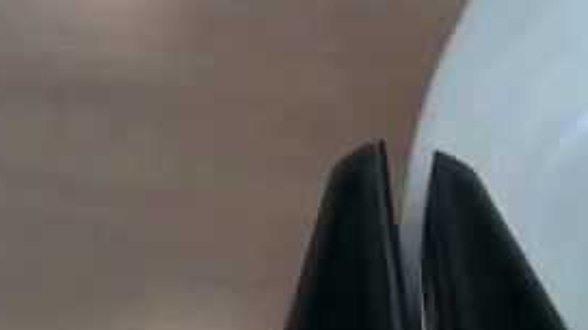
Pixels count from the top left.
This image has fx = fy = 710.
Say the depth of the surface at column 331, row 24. 149 millimetres
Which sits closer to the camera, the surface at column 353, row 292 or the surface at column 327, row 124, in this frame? the surface at column 353, row 292
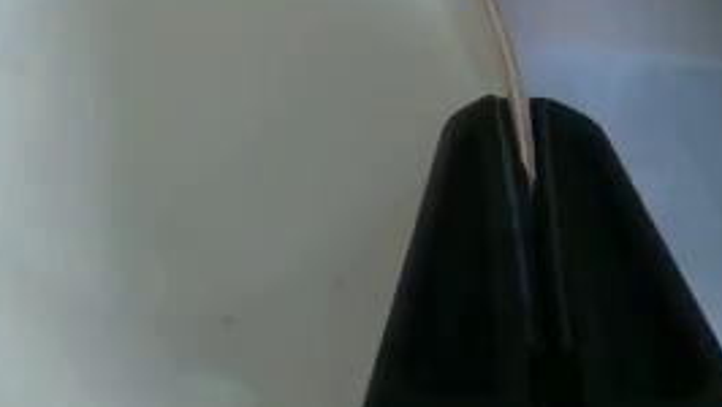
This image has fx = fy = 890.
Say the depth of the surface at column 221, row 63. 180 millimetres
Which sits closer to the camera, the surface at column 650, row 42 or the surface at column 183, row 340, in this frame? the surface at column 183, row 340
